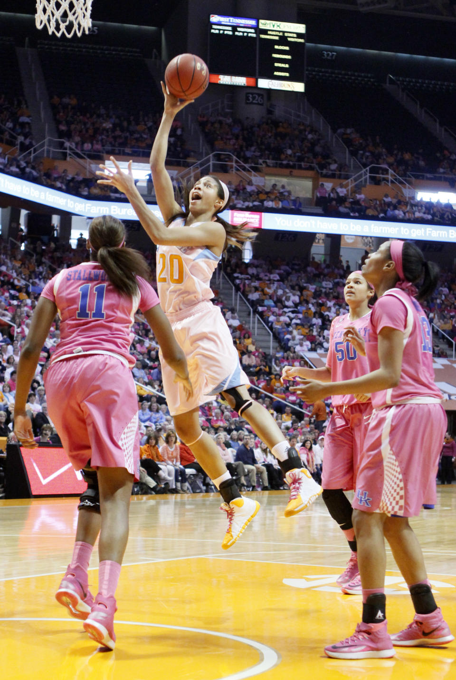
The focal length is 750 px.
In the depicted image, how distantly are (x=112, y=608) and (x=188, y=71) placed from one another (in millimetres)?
3221

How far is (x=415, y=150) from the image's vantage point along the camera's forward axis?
31031 millimetres

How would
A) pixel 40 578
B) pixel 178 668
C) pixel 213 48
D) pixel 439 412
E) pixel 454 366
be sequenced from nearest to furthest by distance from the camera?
1. pixel 178 668
2. pixel 439 412
3. pixel 40 578
4. pixel 454 366
5. pixel 213 48

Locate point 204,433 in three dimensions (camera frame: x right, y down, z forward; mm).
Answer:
(-147, 584, 4691)

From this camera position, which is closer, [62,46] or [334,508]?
[334,508]

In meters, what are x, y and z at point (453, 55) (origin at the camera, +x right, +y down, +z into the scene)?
(10.56, -13.31, 35.09)

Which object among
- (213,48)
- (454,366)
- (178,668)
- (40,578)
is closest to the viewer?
(178,668)

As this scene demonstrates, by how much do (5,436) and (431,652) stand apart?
356 inches

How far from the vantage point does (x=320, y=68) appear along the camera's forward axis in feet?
111

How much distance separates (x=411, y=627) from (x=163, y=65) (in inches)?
1220

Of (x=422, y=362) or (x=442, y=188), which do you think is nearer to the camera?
(x=422, y=362)

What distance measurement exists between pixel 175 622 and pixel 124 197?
65.7 ft

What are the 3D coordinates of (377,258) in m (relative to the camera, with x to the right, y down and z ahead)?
(0.69, -0.37, 3.46)

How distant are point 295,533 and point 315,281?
758 inches

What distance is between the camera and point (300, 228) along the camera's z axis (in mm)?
24172

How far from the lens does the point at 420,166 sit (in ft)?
97.5

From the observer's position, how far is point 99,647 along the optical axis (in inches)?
117

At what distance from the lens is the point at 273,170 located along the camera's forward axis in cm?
2766

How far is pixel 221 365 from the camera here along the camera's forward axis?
444 centimetres

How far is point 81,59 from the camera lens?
29.9m

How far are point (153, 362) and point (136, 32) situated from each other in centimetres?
2023

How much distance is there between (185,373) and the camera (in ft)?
12.0
